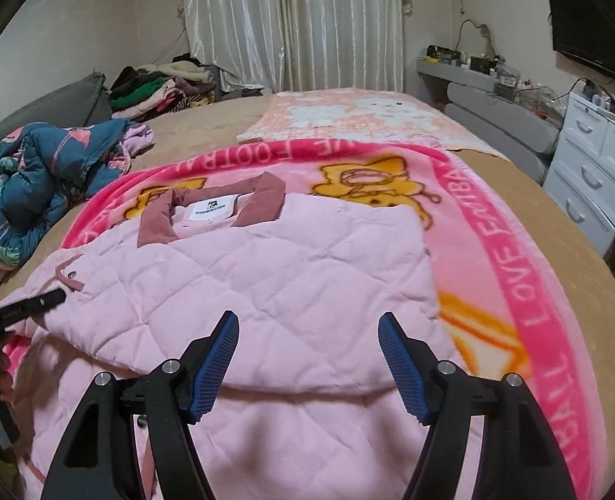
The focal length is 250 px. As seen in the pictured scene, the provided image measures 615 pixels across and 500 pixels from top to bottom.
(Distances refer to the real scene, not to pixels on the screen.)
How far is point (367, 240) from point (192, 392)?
20.6cm

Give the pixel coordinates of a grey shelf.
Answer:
[488,93]

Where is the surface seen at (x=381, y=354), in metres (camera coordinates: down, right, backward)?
(0.074, 0.053, -0.164)

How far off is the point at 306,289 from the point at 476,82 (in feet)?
6.926

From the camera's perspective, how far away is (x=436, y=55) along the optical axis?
175.6 centimetres

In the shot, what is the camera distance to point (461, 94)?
1.405 meters

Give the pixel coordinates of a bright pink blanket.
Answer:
[538, 291]

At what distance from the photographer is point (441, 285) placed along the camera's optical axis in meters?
0.255

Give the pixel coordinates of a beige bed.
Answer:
(576,258)

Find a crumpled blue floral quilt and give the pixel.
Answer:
(43,179)

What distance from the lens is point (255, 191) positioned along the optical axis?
0.355 meters

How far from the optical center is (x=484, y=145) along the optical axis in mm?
595

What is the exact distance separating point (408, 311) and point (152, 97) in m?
2.126

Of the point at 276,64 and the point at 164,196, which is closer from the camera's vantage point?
the point at 164,196

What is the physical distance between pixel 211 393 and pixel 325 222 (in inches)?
8.56

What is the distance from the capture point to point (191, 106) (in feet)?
5.559

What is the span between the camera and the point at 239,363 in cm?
15.7

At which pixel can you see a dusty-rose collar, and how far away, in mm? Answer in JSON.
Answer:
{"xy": [263, 200], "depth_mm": 336}

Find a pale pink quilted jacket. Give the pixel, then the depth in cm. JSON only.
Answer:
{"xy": [290, 278], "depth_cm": 21.0}

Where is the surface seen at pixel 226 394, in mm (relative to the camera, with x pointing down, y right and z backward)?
(114, -64, -169)

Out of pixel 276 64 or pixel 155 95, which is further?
pixel 276 64

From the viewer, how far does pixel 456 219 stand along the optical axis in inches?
13.10

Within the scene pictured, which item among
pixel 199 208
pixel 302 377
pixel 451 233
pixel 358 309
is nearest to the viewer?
pixel 302 377
